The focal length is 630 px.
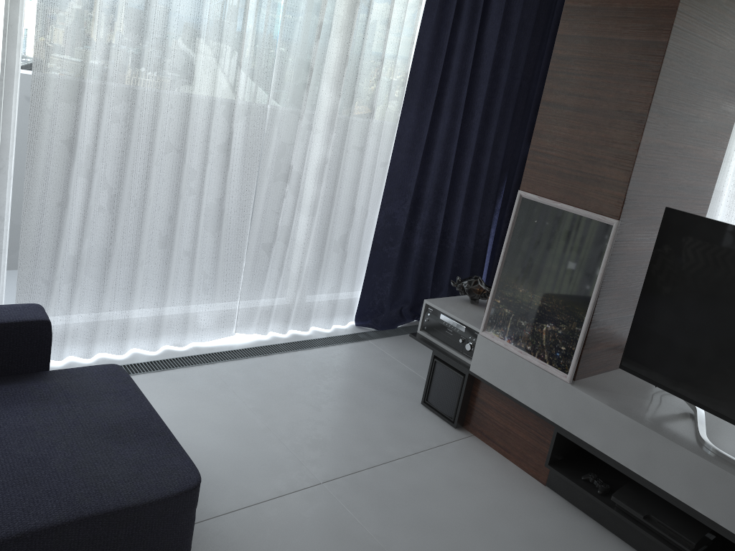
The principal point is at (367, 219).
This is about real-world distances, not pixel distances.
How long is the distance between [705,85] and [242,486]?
2462 mm

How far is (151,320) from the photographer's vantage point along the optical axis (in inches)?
127

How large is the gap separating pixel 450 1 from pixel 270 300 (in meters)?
2.08

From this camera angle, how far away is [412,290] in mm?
4422

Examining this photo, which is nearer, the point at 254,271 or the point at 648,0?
the point at 648,0

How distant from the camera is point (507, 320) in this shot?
9.43 ft

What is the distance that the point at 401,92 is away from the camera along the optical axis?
3823 mm

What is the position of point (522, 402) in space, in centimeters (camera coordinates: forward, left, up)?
(279, -68, -81)

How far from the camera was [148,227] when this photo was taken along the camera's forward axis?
10.3ft

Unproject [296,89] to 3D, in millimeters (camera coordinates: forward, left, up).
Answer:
(3380, 381, 691)

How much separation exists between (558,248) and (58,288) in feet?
7.40

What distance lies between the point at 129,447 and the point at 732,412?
2.11 metres

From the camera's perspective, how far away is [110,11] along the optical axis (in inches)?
107

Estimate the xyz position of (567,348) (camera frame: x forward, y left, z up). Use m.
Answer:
(2.64, -0.83, -0.54)

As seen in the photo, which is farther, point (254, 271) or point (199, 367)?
point (254, 271)

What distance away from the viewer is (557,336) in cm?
268

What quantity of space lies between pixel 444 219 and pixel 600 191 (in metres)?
1.90

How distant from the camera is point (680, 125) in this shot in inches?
103

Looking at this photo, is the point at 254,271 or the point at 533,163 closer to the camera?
the point at 533,163

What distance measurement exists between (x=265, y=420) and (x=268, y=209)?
1162 mm

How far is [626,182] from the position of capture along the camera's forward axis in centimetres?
249

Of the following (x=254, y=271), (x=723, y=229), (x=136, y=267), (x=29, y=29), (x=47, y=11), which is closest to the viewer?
(x=723, y=229)

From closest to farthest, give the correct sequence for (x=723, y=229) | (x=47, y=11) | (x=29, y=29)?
(x=723, y=229) → (x=47, y=11) → (x=29, y=29)
